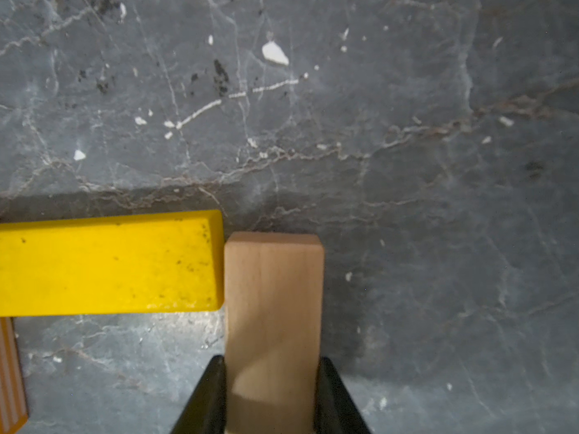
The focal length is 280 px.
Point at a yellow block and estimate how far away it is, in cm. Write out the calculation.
Pixel: (138, 263)
Edges: (88, 219), (94, 313)
Size in pixels = √((94 − 88)² + (313 − 219)²) = 94 px
True size ≈ 3.0 cm
Depth = focal length × true size / size in pixels = 280 × 3.0 / 94 = 8.9 cm
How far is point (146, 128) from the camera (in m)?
0.10
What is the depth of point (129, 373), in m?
0.11
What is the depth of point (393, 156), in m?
0.09
